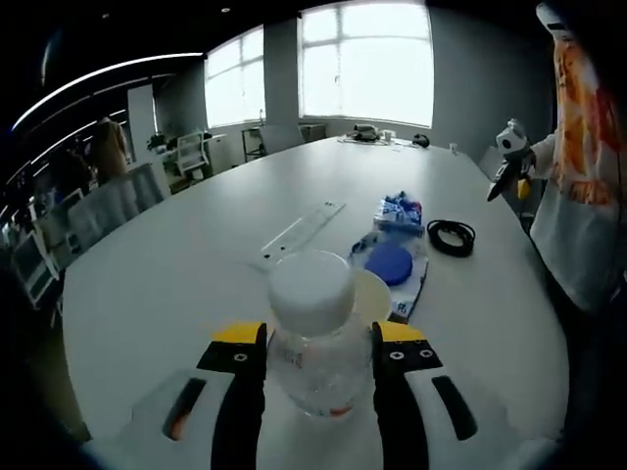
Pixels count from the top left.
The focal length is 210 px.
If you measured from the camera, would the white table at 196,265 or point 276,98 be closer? white table at 196,265
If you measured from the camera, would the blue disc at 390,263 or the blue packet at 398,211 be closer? blue disc
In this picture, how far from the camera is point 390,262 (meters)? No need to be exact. 0.31
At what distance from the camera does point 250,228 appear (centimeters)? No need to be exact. 43
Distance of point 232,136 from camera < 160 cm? No
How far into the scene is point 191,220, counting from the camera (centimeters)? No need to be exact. 47
